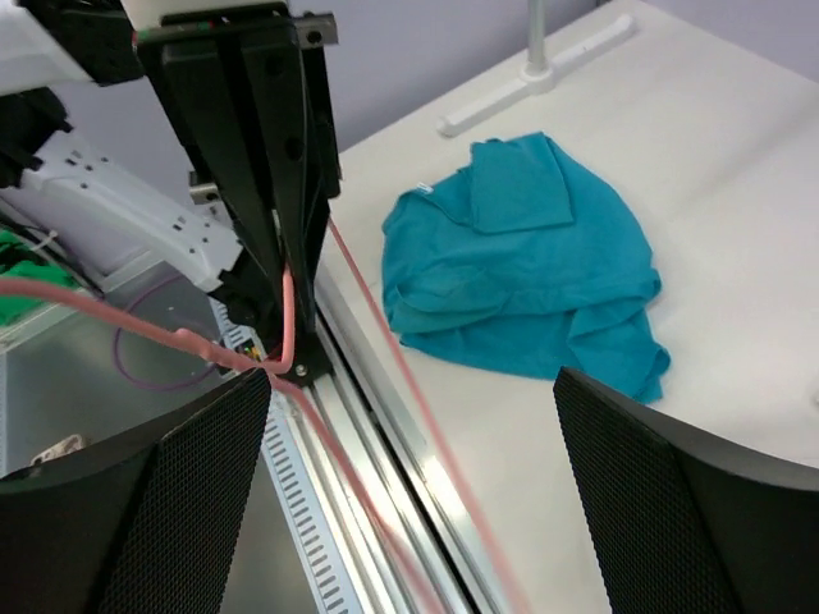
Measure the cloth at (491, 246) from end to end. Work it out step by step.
Real size ≈ 36.3 cm
Edge pixels: (383, 224), (660, 281)
Apparent size = √((660 − 383)² + (281 − 224)²) = 283 px
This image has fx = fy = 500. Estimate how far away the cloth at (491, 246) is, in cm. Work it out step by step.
Depth = focal length × real size / apparent size = 500 × 36.3 / 283 = 64.1 cm
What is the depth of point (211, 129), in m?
0.20
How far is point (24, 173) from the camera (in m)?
0.44
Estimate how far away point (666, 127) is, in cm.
69.8
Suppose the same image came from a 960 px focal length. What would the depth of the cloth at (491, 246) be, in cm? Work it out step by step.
Depth = focal length × real size / apparent size = 960 × 36.3 / 283 = 123.1 cm
